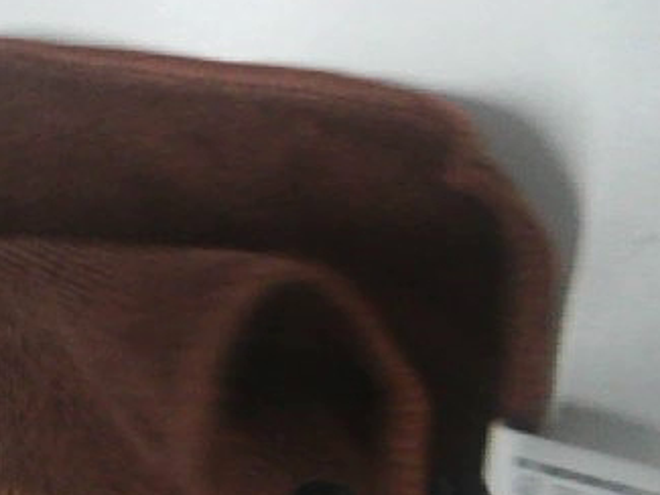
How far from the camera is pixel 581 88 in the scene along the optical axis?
0.16m

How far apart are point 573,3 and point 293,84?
1.91 inches

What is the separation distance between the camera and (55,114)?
197mm

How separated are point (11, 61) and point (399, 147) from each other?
0.276 feet

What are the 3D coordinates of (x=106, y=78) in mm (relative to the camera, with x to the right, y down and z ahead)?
(-41, -31, 192)

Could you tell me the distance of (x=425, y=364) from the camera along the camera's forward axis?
0.537 feet

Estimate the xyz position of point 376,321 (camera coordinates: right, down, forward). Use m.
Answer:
(0.008, 0.012, 0.165)

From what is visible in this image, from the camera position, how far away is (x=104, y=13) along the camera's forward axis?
0.20 meters

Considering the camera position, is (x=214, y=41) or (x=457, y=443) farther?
(x=214, y=41)

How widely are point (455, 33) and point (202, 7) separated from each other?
2.03 inches

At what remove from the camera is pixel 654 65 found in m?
0.15

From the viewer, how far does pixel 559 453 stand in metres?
0.15

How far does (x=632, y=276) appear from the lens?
15.4cm

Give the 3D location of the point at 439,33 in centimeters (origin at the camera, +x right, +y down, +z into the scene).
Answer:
(1.8, -3.5, 17.0)

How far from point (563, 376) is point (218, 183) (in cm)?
6.9

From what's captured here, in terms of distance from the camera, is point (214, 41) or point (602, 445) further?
point (214, 41)

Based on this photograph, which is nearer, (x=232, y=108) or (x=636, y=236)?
(x=636, y=236)

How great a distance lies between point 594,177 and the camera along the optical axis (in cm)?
15.7

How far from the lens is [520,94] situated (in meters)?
0.16

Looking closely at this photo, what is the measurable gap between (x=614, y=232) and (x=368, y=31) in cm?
5.5

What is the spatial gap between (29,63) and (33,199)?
0.03 m
